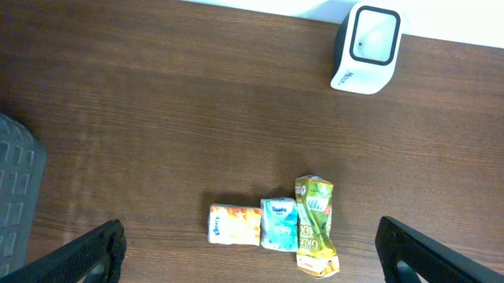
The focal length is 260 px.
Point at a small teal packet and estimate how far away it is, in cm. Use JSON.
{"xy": [279, 221], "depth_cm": 36.7}
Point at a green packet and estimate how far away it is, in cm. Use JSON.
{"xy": [317, 255], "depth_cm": 34.8}
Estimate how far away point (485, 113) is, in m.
0.48
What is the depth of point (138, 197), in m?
0.39
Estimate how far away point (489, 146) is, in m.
0.47
